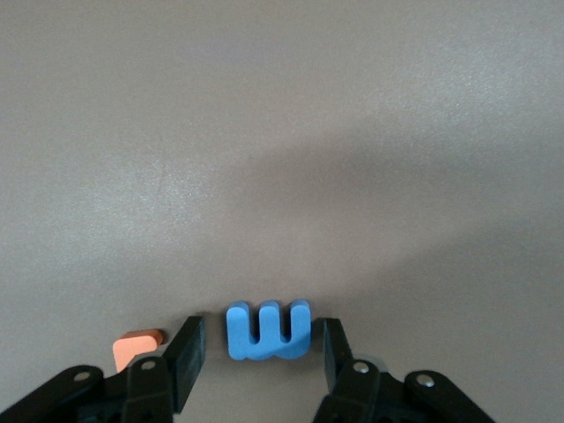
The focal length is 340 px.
<question>Estimate, in the real 3D scene, the distance from pixel (258,225) to the orange letter seen at (137,346).</question>
<answer>About 7.7cm.</answer>
<question>Estimate, in the real 3D scene, the distance from pixel (290,282) to pixel (481,197).</question>
<answer>About 9.3cm.</answer>
<question>Estimate, in the real 3D scene, the distance from pixel (510,108) to pixel (331,249).</question>
<answer>About 9.9cm.</answer>
